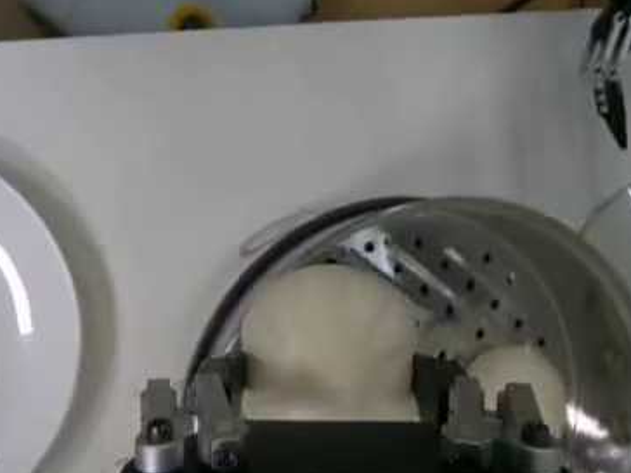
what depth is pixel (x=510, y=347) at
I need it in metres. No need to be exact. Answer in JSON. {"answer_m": 0.40}
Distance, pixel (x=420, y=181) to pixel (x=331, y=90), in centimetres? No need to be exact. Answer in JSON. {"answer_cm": 12}
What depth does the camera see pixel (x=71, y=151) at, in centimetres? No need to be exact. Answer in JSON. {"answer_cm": 45}
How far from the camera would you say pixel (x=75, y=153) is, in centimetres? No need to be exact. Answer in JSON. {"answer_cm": 45}
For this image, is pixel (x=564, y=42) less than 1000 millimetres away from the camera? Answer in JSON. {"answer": true}
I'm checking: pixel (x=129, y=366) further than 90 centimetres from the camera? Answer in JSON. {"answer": false}
